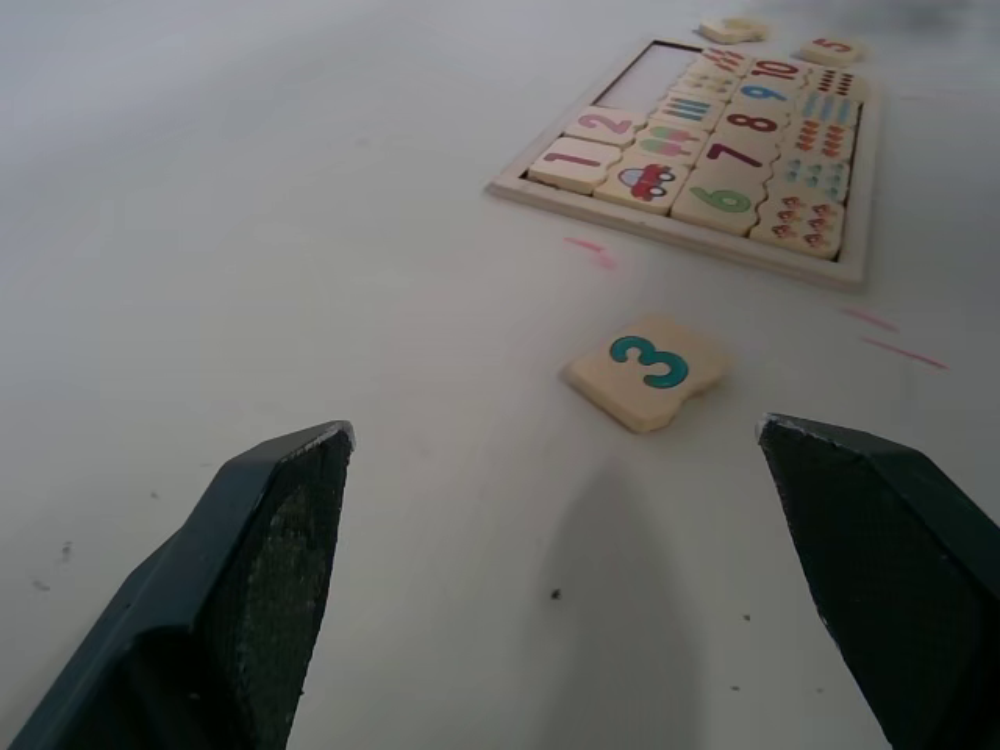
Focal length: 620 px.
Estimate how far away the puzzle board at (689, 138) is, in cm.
25.7
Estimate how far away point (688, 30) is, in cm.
37.0
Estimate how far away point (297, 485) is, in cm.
7.7
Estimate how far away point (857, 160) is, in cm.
25.1
